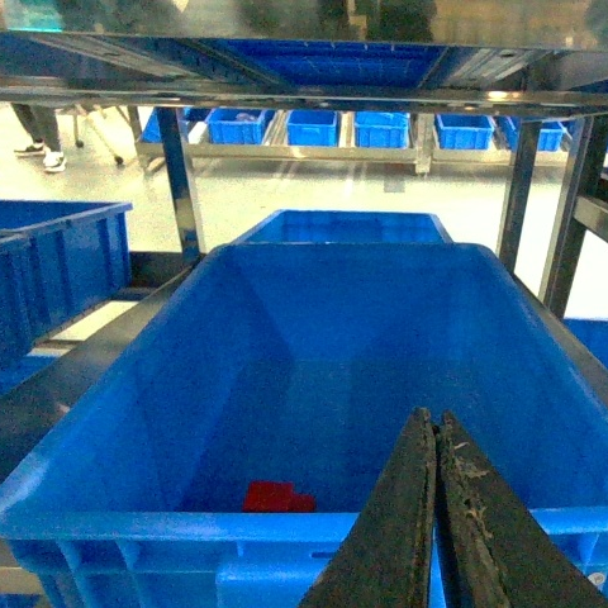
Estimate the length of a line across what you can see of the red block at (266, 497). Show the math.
Actual size ≈ 3.6 cm
Opposite edges: (246, 497), (293, 497)
Size in the image = 293 - 246 = 47 px
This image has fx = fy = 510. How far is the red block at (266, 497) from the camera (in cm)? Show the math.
Distance = focal length * actual size / size in the image = 510 * 3.6 / 47 = 39.1 cm
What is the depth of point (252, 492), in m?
0.397
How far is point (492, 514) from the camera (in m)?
0.072
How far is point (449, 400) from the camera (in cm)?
59.9
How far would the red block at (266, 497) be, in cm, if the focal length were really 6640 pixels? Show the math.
Distance = focal length * actual size / size in the image = 6640 * 3.6 / 47 = 508.6 cm
